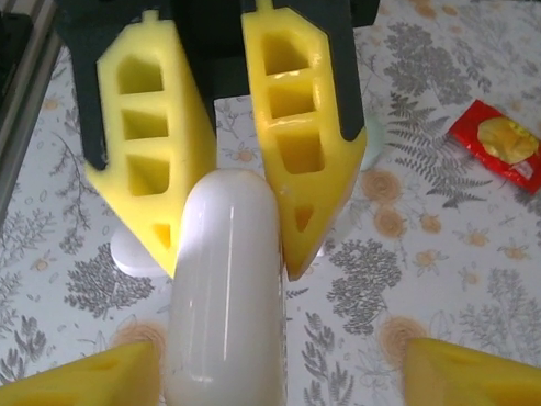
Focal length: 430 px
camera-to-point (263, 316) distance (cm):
7.8
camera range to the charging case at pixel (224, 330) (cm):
7.3
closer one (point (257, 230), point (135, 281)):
point (257, 230)
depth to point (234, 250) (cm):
8.2
